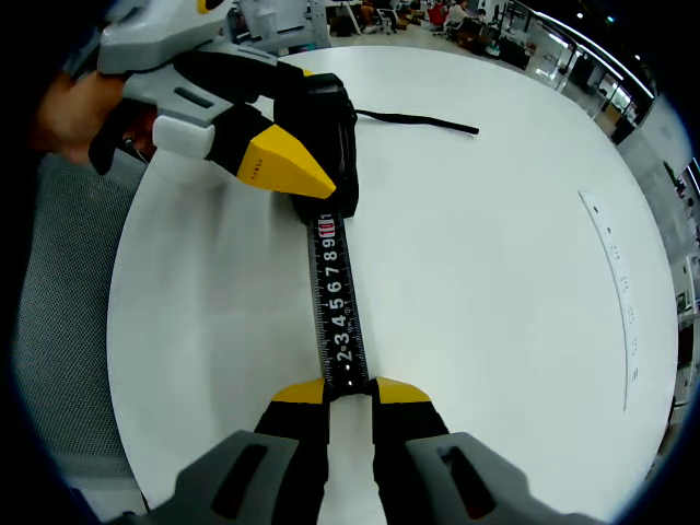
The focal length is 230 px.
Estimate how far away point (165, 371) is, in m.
0.126
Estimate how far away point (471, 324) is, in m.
0.133
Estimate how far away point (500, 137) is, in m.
0.199
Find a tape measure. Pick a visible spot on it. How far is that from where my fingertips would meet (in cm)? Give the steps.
Where the fingertips would meet: pixel (357, 375), depth ≈ 12.5 cm
Tape measure: pixel (341, 349), depth ≈ 11.4 cm
Forward = object depth − fingertip depth = 11.4 − 12.5 = -1.1 cm
Right of the fingertips ≈ -0.9 cm
Down from the fingertips ≈ -2.1 cm
Total distance = √(forward² + right² + down²) = √((-1.1)² + (-0.9)² + (-2.1)²) = 2.5 cm
